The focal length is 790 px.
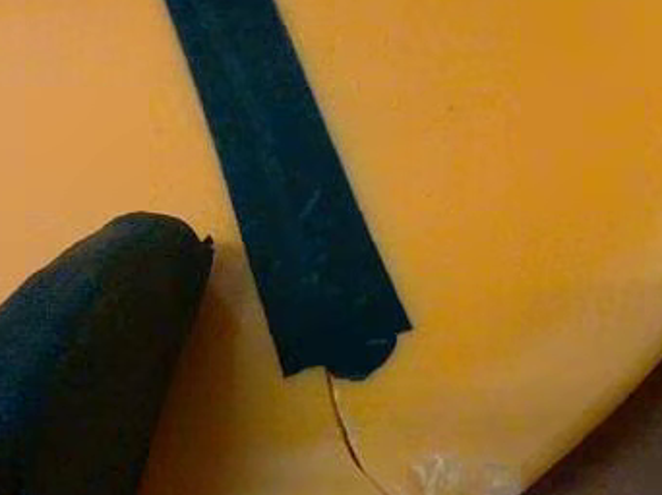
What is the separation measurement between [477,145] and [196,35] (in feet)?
0.159

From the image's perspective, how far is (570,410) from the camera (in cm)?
9.1

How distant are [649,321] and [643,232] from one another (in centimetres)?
1.2

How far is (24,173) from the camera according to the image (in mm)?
118

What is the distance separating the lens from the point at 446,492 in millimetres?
90

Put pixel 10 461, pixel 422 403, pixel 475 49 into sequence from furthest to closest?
pixel 475 49 > pixel 422 403 > pixel 10 461

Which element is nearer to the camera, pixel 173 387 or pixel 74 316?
pixel 74 316

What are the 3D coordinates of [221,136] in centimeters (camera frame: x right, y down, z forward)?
(-1.6, -1.6, 11.6)

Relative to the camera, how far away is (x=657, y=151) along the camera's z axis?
0.101 meters

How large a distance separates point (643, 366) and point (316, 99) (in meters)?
0.058

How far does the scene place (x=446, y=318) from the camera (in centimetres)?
9.7

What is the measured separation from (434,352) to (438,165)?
0.088 feet

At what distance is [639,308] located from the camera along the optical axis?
93 millimetres

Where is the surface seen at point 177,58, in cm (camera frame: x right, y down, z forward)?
(-2.4, -3.0, 12.2)

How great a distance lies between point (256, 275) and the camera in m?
0.105

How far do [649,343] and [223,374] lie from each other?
0.052 metres

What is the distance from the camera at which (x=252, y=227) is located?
0.109 m

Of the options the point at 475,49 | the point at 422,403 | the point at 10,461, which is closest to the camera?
the point at 10,461

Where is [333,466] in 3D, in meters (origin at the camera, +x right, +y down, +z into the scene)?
(0.001, 0.025, 0.092)

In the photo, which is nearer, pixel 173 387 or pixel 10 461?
pixel 10 461

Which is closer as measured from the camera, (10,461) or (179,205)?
(10,461)

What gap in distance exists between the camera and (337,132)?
11.2cm

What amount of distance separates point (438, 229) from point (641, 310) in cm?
2.7
